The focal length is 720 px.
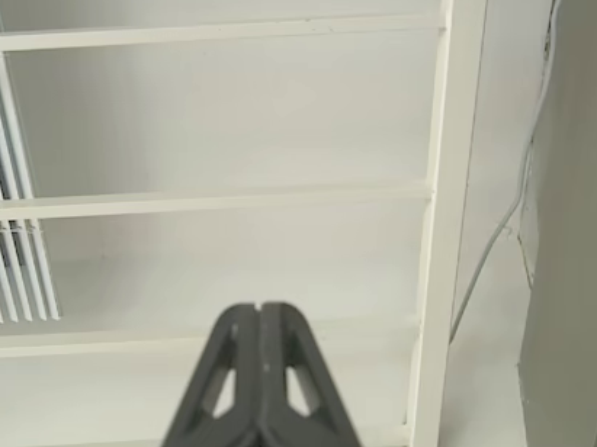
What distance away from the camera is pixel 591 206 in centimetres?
87.6

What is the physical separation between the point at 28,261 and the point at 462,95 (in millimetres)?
566

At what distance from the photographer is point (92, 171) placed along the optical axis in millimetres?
1060

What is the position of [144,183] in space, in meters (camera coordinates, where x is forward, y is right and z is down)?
(1.072, -0.232, -0.061)

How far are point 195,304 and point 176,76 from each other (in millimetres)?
352

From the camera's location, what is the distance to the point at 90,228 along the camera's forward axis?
1.091 metres

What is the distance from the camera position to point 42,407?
1033 mm

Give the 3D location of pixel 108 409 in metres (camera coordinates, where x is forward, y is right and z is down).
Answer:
(1.041, -0.285, 0.281)

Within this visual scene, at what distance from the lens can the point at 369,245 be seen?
1.149 m

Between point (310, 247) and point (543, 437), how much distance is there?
1.445 ft

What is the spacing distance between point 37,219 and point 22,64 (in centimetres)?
25.5

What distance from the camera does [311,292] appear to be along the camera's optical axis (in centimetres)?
116.1

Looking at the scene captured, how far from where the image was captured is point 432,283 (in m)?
0.911

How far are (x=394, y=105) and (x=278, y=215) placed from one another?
0.238 m

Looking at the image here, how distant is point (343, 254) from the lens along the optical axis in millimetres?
1151

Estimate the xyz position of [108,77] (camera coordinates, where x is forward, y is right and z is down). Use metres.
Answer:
(1.003, -0.268, -0.207)

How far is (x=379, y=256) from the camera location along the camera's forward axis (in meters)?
1.158

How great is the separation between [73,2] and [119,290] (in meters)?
0.435
